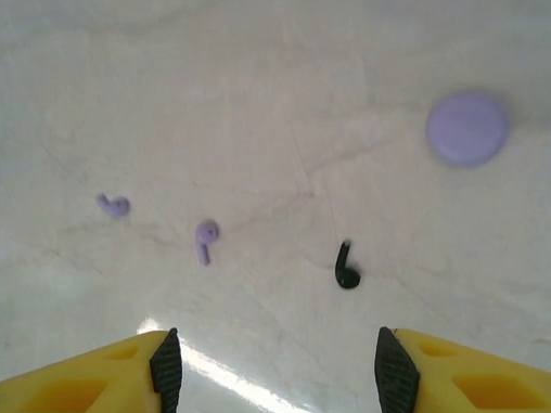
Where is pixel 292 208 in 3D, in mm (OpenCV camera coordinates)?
(13, 1, 322)

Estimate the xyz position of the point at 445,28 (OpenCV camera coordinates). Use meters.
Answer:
(0.121, -0.127, 0.300)

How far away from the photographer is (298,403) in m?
0.310

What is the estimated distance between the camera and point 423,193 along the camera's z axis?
0.973ft

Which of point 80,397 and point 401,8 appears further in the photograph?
point 401,8

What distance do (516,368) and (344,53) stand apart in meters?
0.287

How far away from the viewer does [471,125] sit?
0.272 metres

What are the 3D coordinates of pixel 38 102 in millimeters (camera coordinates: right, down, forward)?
(-228, -100, 402)

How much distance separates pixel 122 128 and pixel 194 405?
238mm

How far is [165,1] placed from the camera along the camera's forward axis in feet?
1.213

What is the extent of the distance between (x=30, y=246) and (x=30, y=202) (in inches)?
1.63

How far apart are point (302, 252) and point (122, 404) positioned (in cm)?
25.9

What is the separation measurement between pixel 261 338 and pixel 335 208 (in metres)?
0.111

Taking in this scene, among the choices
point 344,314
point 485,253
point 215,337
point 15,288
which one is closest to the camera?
point 485,253

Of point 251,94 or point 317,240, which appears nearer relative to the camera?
point 317,240

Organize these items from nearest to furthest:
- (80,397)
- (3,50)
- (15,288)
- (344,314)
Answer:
(80,397), (344,314), (15,288), (3,50)

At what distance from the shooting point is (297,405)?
1.017ft

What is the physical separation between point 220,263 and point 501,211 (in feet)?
0.668

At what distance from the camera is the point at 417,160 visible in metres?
0.299

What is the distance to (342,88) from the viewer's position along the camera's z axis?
0.318 m

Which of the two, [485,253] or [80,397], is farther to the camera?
[485,253]

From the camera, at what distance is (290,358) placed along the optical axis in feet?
1.031

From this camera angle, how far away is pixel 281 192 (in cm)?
32.6
